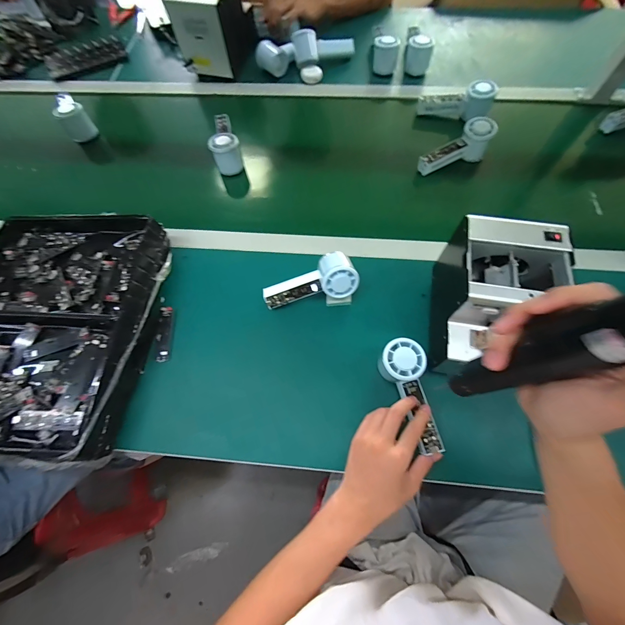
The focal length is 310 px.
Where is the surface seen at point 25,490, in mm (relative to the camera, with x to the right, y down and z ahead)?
(-553, 343, 590)

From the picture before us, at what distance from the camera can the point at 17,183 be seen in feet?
4.886

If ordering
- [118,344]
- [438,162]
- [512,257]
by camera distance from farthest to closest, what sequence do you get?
[438,162] > [118,344] > [512,257]

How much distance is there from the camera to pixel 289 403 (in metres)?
0.515

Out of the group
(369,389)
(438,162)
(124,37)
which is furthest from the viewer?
(124,37)

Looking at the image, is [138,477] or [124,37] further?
[138,477]

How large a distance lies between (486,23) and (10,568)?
1.733 meters

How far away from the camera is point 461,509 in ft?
2.317

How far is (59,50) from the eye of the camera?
0.814 meters

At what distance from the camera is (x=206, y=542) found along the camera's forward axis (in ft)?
3.361

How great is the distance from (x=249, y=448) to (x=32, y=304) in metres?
0.411

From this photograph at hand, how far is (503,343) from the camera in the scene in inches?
9.48

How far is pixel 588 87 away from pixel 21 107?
2.094m

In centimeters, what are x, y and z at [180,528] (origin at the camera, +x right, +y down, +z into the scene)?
(-43.9, 72.1, 102.3)

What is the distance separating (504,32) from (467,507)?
121.8 centimetres

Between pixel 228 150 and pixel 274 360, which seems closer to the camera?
pixel 274 360

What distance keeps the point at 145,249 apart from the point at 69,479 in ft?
1.645

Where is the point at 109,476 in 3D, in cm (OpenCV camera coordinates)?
(-65.5, 52.9, 98.9)

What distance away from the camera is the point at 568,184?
3.429 feet

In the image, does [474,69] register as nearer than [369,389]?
No

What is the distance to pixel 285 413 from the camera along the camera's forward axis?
510 millimetres

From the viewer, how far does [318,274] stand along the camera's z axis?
0.496m
